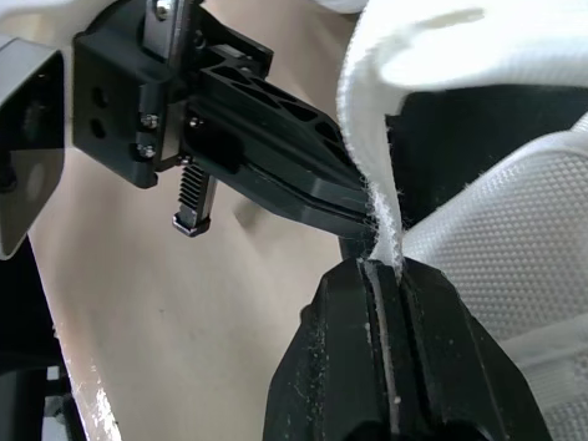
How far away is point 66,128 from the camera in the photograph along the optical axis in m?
0.147

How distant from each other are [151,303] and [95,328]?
0.047 meters

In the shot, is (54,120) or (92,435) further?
(92,435)

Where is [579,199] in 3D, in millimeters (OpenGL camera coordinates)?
(56, 4, -91)

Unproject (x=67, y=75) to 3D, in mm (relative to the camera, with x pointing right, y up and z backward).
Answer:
(-61, 39, -139)

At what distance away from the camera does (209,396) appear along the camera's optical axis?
0.216 metres

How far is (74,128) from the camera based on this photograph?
0.483ft

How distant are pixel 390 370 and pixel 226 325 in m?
0.161

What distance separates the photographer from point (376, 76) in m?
0.082

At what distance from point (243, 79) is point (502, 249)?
0.091 m

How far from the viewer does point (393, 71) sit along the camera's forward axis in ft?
0.255

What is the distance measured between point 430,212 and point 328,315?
6.5 centimetres

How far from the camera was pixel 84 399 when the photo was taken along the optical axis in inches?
10.46

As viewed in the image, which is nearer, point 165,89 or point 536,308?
point 536,308

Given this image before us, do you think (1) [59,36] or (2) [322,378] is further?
(1) [59,36]

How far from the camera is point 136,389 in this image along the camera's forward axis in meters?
0.245

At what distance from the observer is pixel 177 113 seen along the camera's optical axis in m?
0.142
